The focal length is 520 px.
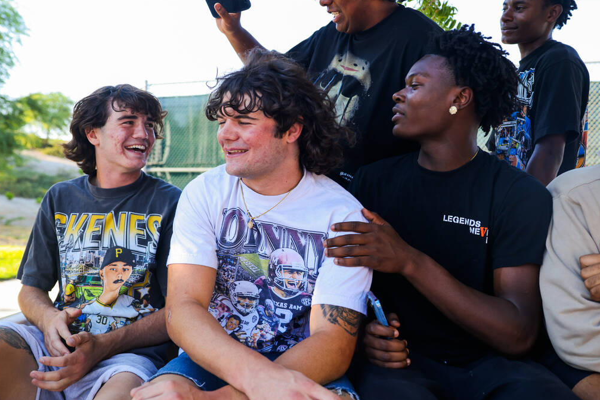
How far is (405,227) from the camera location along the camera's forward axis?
2427mm

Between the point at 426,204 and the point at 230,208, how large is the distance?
2.97ft

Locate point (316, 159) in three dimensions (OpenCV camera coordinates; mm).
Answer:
(78, -184, 2355)

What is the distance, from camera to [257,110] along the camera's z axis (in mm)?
2203

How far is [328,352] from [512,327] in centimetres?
77

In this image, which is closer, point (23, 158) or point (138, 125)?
point (138, 125)

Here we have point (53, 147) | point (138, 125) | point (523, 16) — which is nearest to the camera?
point (138, 125)

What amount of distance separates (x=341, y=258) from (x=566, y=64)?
229 cm

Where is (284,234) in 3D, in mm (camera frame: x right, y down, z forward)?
(-64, 146, 2181)

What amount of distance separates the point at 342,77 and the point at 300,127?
710 mm

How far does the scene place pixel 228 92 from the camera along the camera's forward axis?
2.26 m

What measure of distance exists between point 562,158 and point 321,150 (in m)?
1.81

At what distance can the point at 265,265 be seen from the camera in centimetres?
218

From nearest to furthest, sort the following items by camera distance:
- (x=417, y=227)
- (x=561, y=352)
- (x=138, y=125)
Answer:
(x=561, y=352) < (x=417, y=227) < (x=138, y=125)

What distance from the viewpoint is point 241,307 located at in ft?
7.20

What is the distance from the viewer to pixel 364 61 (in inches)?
112

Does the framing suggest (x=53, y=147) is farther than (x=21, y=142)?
Yes

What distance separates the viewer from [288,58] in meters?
2.59

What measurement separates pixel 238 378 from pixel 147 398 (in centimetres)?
30

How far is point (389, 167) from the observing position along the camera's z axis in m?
2.60

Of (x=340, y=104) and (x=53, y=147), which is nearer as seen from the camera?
(x=340, y=104)

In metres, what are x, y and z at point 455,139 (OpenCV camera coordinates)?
(0.75, -0.29, 2.49)

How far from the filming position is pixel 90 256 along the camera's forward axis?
261 centimetres
